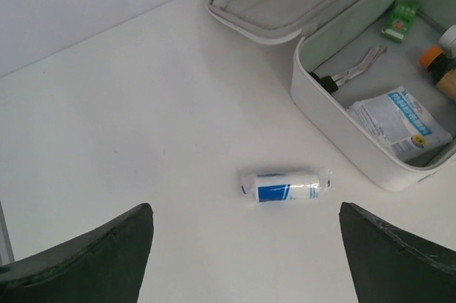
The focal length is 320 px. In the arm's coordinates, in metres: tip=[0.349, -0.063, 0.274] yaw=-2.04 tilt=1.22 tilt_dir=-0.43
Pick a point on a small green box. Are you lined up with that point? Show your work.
Small green box: at (394, 31)
Going straight down, the gripper lands at: (268, 256)
Error right in the picture: about 0.190 m
Error up in the picture: about 0.309 m
Picture right, in the arm's axes = (cos(yaw), sin(yaw)) = (cos(-2.04), sin(-2.04)) = (-0.452, -0.892)
Picture up, in the arm's axes = (-sin(yaw), cos(yaw)) = (0.892, -0.452)
Move = error right * picture right + error up * picture up = 0.190 * (-0.452, -0.892) + 0.309 * (0.892, -0.452) = (0.190, -0.309) m
New position = tip + move = (0.349, -0.063) + (0.190, -0.309) = (0.539, -0.372) m
Distance to move = sqrt(0.190^2 + (-0.309)^2) = 0.363 m
Lined up (within 0.02 m)? 0.363 >= 0.02, so no
